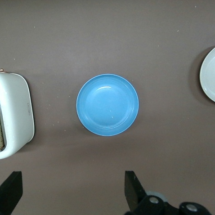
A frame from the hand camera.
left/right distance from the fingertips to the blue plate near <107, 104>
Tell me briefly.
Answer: Estimate: 8.2 centimeters right.
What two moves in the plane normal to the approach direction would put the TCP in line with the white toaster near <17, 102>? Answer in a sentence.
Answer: The move is 17.1 centimeters left and 5.2 centimeters up.
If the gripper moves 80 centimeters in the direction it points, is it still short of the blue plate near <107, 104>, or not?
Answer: No
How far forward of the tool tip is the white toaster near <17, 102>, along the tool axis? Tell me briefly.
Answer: Close to 30.2 centimeters.
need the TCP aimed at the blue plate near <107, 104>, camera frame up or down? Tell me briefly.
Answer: Up in the wrist-cam view.
